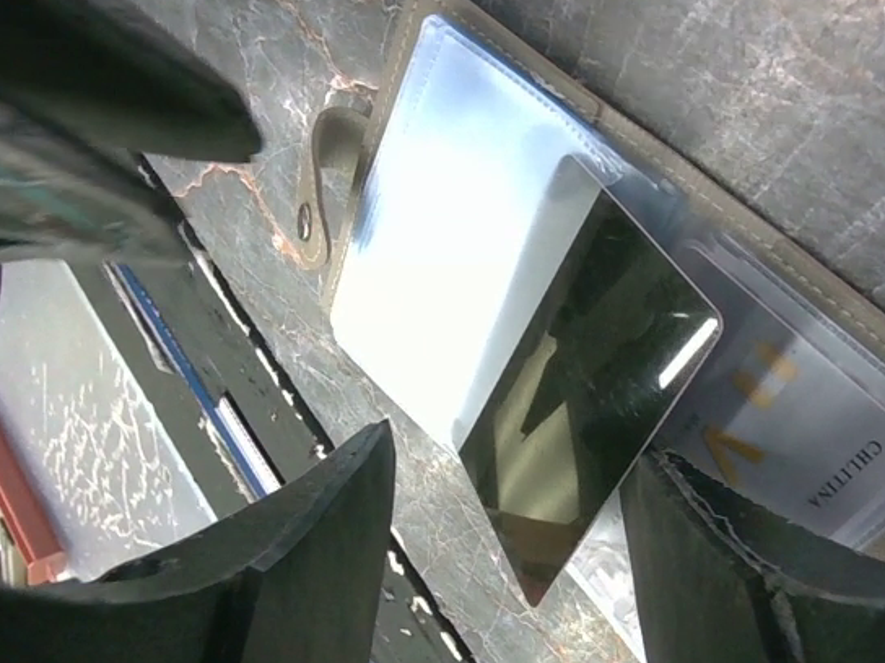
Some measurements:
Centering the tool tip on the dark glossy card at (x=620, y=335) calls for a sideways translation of two centimetres right.
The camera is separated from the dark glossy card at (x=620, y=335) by thirteen centimetres.
